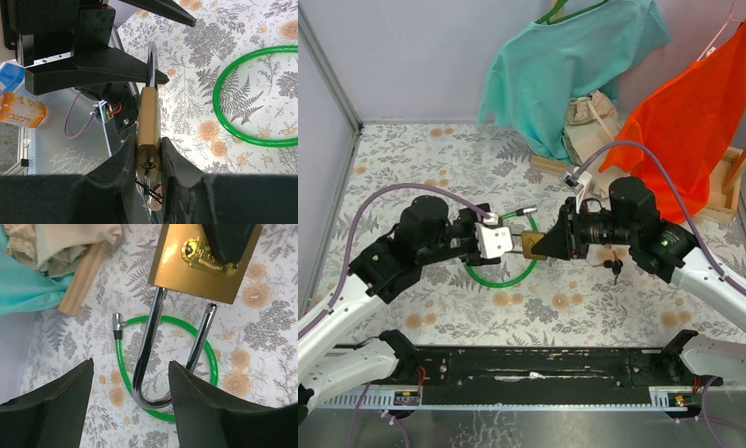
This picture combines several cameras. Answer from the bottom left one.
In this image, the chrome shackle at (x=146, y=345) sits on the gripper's right.
